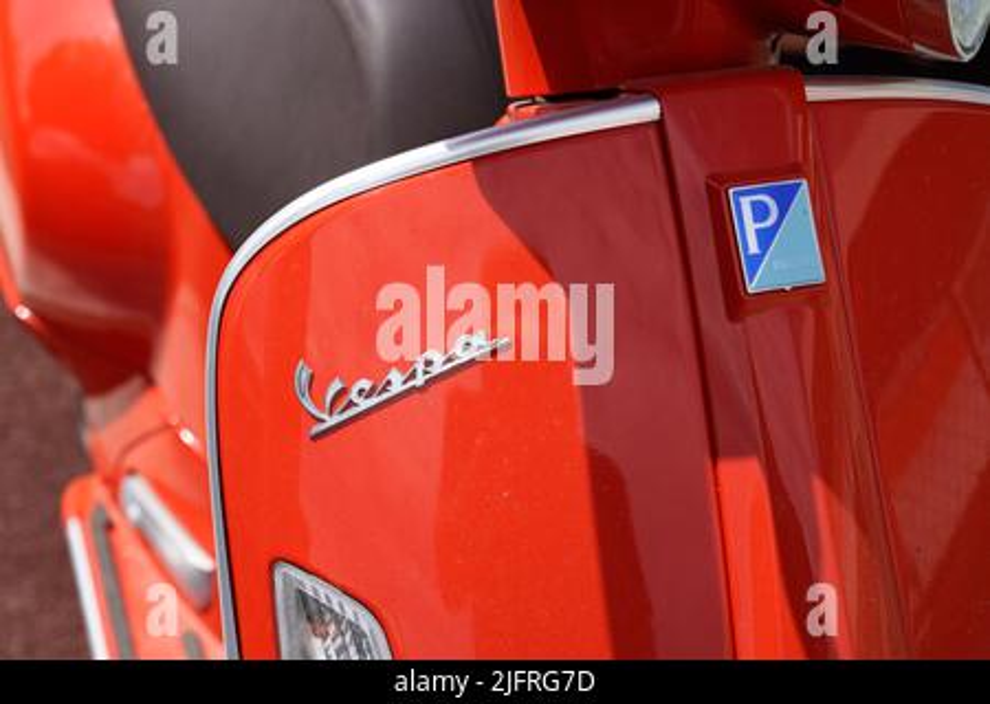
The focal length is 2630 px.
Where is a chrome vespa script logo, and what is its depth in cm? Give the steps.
Location: (390, 383)
Opposite edges: (306, 410), (509, 342)
Size in pixels = sqrt((509 - 306)^2 + (410 - 342)^2) = 214 px
Physical size ≈ 11.0 cm
Depth = focal length * physical size / size in pixels = 2630 * 11.0 / 214 = 135.2 cm
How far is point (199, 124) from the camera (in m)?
1.64
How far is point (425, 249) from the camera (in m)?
1.36
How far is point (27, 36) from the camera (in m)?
1.75
